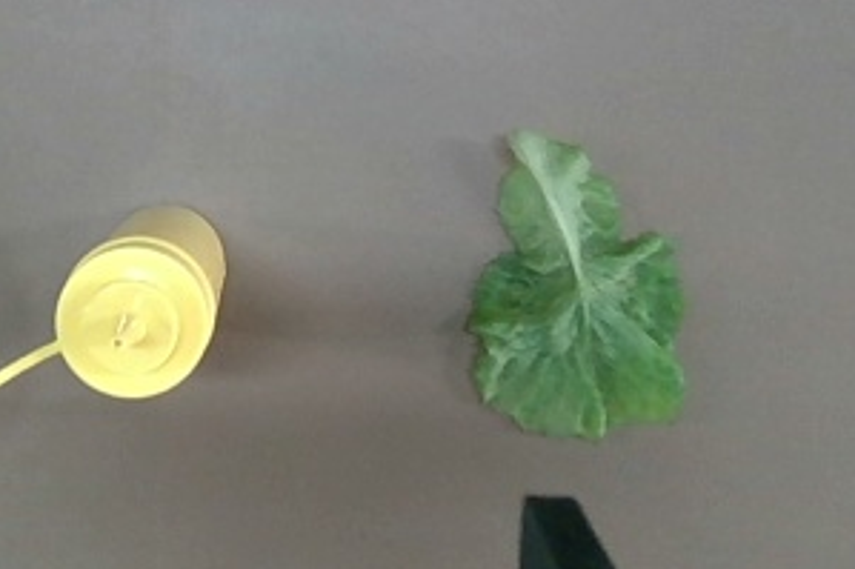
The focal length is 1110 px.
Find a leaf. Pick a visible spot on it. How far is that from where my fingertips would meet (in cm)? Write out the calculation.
Where the fingertips would meet: at (205, 525), depth ≈ 16.4 cm
Leaf: at (579, 310), depth ≈ 58.6 cm
Ahead = object depth - fingertip depth = 58.6 - 16.4 = 42.2 cm
Right of the fingertips ≈ 17.0 cm
Down from the fingertips ≈ 4.0 cm
Straight-line distance = √(ahead² + right² + down²) = √(42.2² + 17.0² + 4.0²) = 45.7 cm
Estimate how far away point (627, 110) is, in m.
0.602
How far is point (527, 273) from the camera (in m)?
0.597
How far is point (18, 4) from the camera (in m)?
0.604
